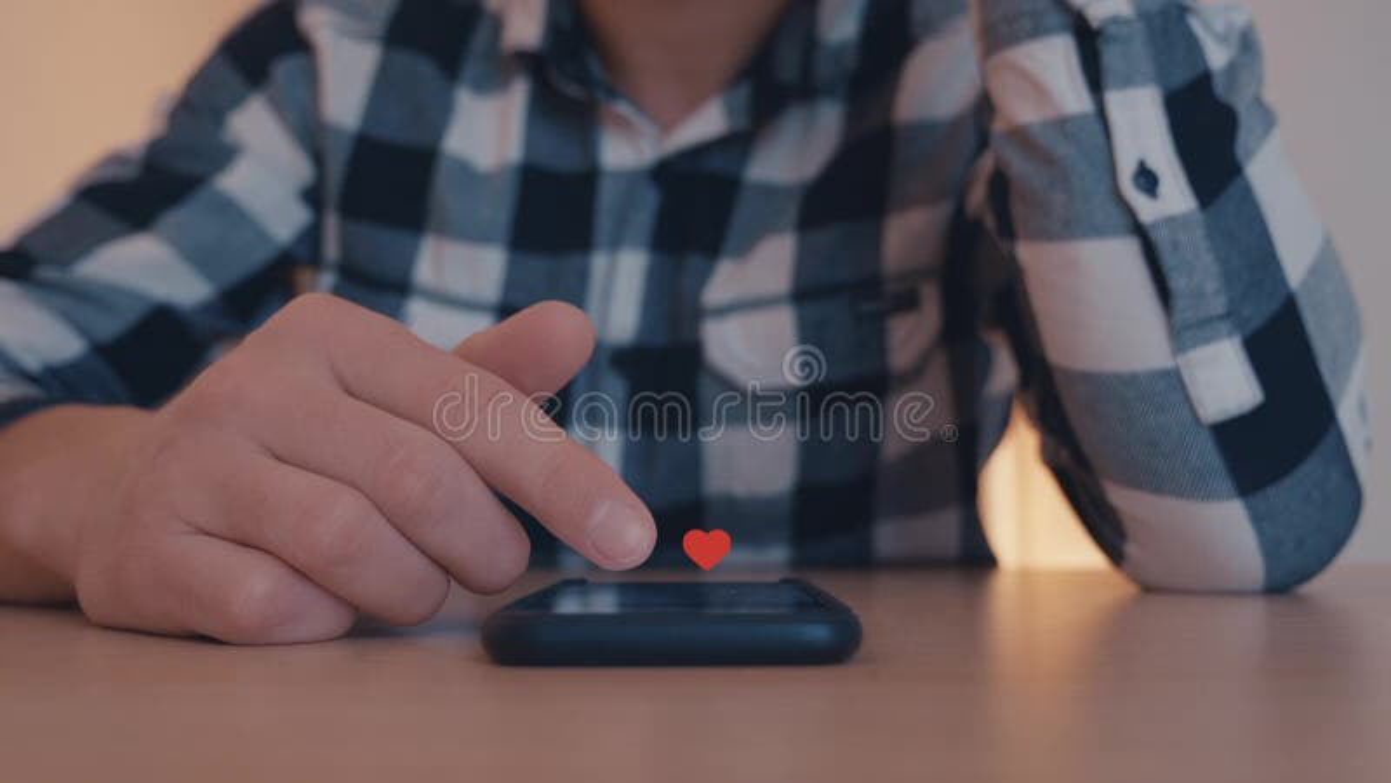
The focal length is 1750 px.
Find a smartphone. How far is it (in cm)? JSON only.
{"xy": [672, 625], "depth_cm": 36.6}
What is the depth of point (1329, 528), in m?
0.583
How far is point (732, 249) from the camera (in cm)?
75.0
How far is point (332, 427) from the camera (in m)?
0.428
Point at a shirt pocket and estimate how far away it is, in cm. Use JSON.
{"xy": [823, 336], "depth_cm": 74.4}
